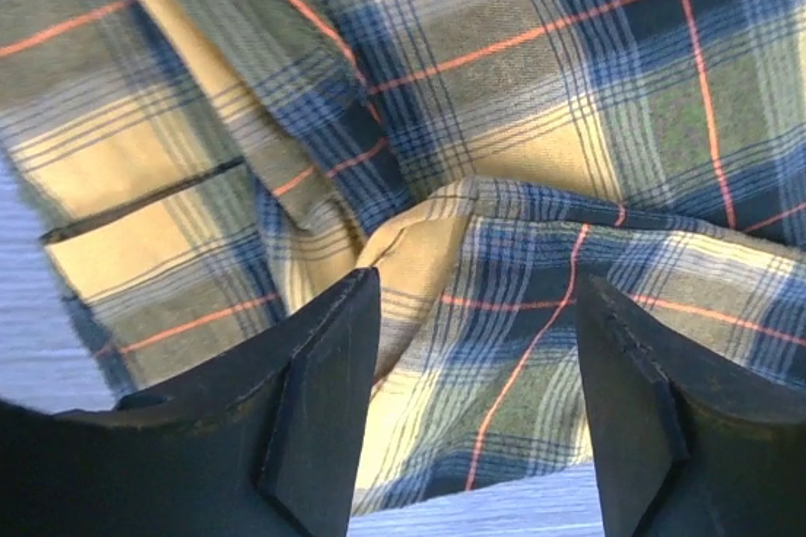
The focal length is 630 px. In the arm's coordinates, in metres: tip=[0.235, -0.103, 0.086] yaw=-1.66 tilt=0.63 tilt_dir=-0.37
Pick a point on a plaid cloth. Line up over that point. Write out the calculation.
Plaid cloth: pixel (707, 78)
Where the gripper would land: (444, 223)
Error right in the picture ≈ 0.096 m
Error up in the picture ≈ 0.043 m
Picture right, in the arm's axes = (cos(yaw), sin(yaw)) = (cos(-1.66), sin(-1.66)) = (-0.089, -0.996)
Picture up, in the arm's axes = (-sin(yaw), cos(yaw)) = (0.996, -0.089)
Move = error right * picture right + error up * picture up = 0.096 * (-0.089, -0.996) + 0.043 * (0.996, -0.089) = (0.034, -0.099) m
Goal = tip + move = (0.235, -0.103) + (0.034, -0.099) = (0.269, -0.202) m
Length of the move = sqrt(0.034^2 + (-0.099)^2) = 0.105 m
Lined up to begin with (within 0.02 m)? 0.105 >= 0.02, so no
